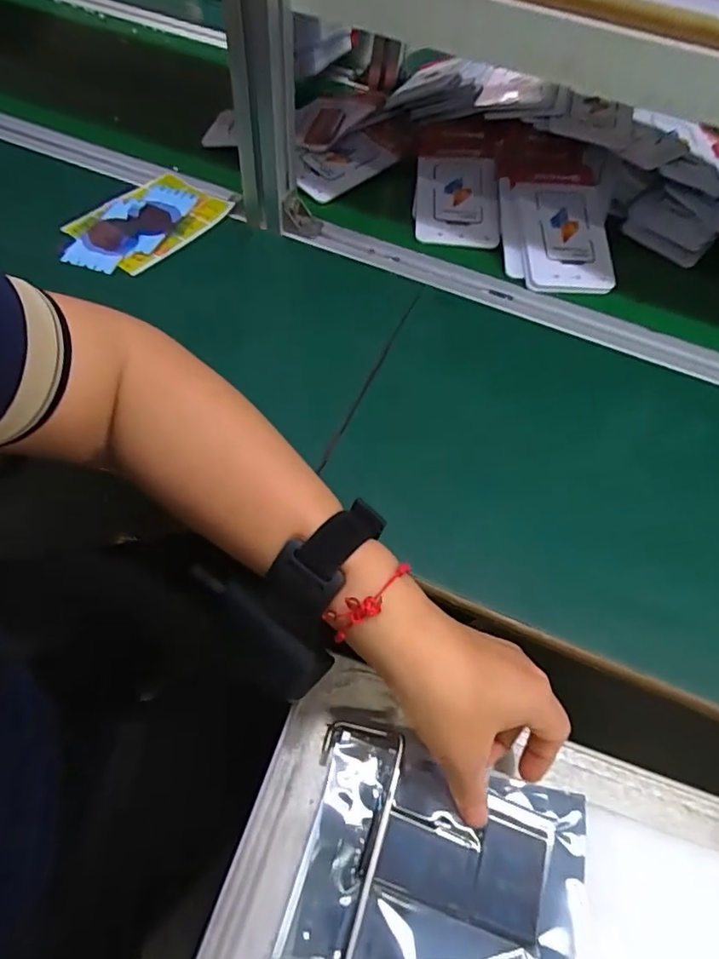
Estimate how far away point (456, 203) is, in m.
0.586
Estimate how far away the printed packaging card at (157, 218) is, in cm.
54.9
